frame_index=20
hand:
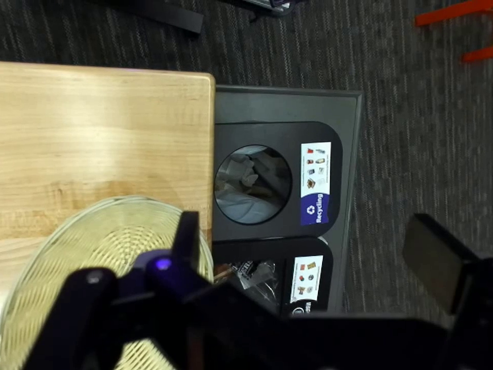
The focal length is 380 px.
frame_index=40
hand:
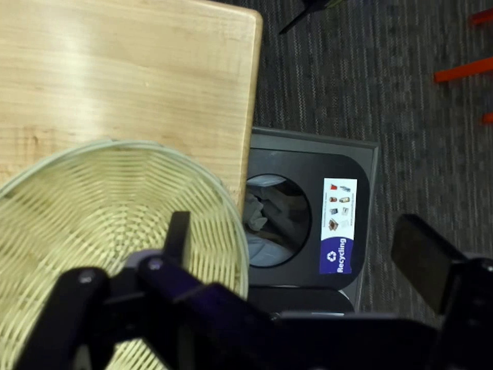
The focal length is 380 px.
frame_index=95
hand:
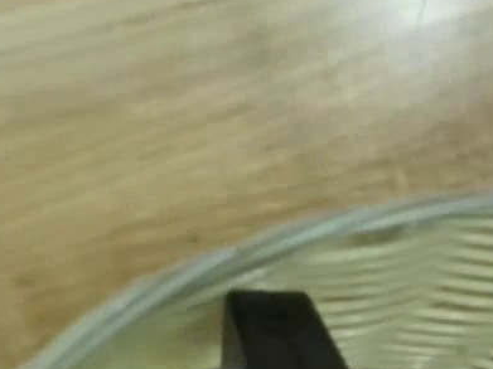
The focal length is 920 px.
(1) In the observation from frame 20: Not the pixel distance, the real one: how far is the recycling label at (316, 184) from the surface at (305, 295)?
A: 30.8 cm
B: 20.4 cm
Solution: A: 30.8 cm
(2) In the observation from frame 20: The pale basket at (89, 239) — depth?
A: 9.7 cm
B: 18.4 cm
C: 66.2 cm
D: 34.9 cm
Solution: D: 34.9 cm
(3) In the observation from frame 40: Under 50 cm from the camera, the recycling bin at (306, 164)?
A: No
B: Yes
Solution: A: No
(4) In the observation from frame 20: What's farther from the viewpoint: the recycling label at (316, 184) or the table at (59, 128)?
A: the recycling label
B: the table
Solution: A: the recycling label
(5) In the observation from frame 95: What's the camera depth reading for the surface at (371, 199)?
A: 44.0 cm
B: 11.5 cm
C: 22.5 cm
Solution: C: 22.5 cm
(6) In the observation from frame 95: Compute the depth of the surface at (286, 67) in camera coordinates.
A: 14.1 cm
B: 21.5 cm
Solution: B: 21.5 cm
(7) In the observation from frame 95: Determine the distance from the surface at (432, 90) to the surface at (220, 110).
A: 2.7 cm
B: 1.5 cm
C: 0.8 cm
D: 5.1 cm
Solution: D: 5.1 cm
